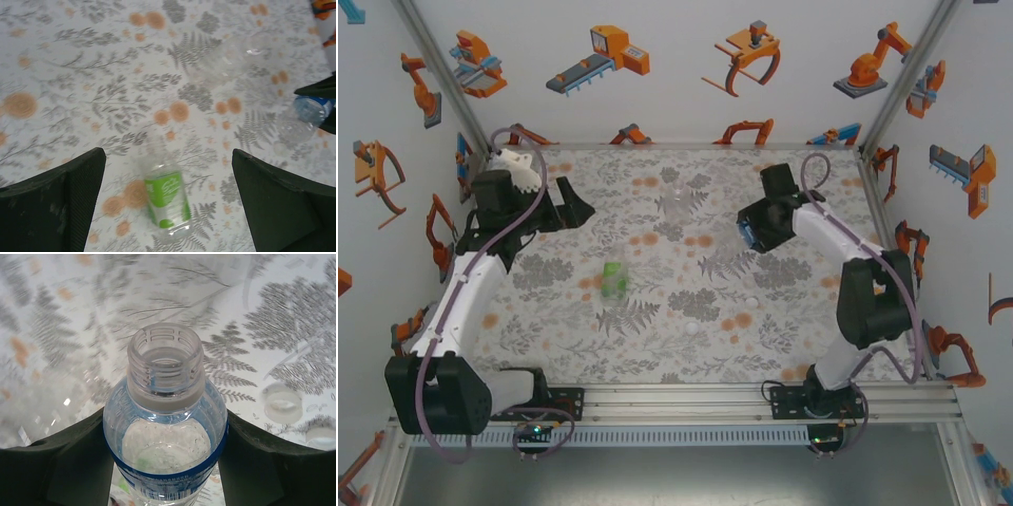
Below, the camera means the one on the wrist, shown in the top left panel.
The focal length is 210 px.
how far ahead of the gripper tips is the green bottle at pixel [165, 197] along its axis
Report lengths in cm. 3.4
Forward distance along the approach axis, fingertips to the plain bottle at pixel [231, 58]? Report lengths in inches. 14.4
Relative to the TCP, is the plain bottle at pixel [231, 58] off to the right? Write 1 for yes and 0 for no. 1
